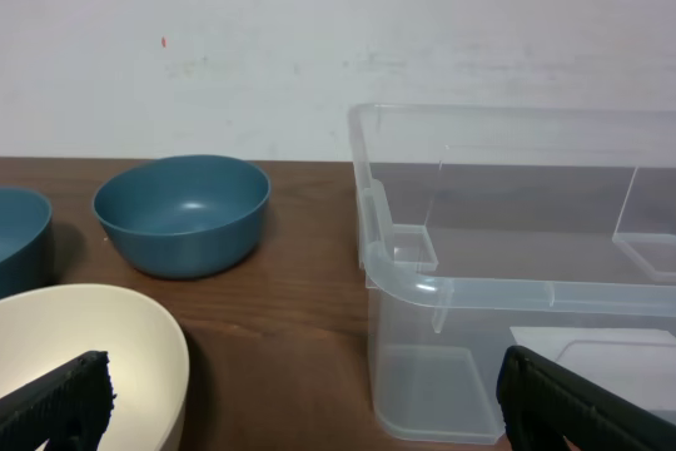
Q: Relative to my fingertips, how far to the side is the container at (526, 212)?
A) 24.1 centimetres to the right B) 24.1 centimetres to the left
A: A
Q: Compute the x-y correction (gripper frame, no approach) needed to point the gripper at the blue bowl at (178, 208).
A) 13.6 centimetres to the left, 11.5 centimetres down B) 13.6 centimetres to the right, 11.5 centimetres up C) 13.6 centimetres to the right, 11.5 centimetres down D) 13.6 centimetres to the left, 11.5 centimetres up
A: A
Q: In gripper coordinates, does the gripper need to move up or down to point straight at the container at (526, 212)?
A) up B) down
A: B
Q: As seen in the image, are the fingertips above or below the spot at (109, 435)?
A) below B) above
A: B
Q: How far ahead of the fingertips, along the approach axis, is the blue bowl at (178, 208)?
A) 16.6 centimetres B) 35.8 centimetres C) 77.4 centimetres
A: B
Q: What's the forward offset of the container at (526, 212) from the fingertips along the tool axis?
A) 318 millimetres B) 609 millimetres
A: A
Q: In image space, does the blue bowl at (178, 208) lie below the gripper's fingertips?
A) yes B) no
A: B
